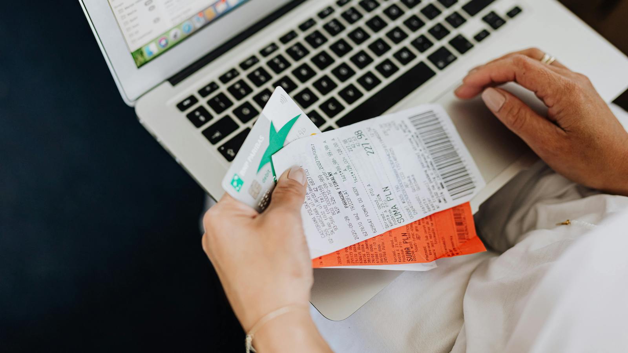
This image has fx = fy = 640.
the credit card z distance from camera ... 43 cm
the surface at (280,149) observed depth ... 44 cm
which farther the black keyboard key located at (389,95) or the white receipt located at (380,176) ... the black keyboard key
